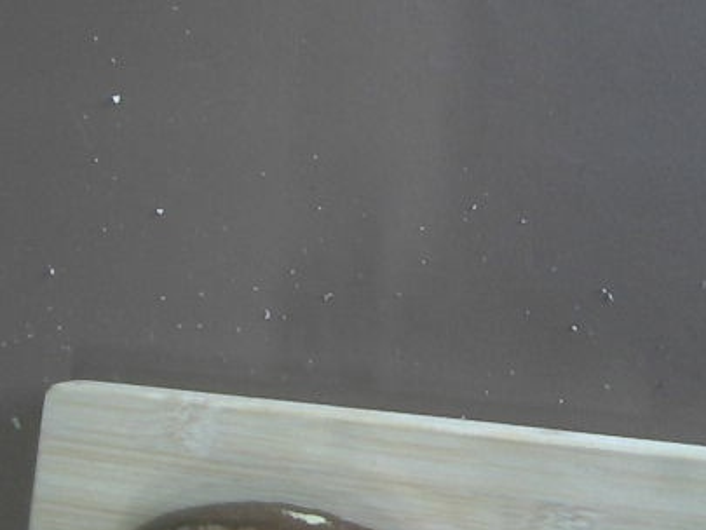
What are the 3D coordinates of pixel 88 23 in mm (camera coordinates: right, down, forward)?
(-94, -86, 287)

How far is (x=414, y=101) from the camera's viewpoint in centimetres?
25.4

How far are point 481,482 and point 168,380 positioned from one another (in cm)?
10.8

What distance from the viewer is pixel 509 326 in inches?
9.59

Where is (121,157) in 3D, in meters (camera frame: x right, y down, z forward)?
(-0.079, -0.037, 0.281)

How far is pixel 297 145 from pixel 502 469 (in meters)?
0.119

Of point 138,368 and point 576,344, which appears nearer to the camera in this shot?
point 576,344

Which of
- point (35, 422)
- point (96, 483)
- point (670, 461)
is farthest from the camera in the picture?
point (35, 422)

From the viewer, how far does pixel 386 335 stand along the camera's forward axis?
254mm

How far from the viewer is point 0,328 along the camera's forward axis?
11.44 inches

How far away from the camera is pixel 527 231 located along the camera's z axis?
0.799 feet

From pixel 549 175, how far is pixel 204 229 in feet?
0.375

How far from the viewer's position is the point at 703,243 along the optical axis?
23.0 centimetres

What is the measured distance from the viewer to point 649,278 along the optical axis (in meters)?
0.234

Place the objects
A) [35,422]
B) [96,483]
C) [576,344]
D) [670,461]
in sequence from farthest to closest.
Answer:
1. [35,422]
2. [96,483]
3. [576,344]
4. [670,461]

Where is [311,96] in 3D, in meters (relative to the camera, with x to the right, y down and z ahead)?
(-0.014, -0.055, 0.263)

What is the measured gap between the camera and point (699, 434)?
22.8 cm

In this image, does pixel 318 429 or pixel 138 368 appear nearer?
pixel 318 429

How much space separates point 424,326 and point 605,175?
0.072 meters

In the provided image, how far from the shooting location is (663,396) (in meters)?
0.231

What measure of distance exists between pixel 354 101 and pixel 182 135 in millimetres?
61

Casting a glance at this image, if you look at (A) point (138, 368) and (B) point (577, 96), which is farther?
(A) point (138, 368)
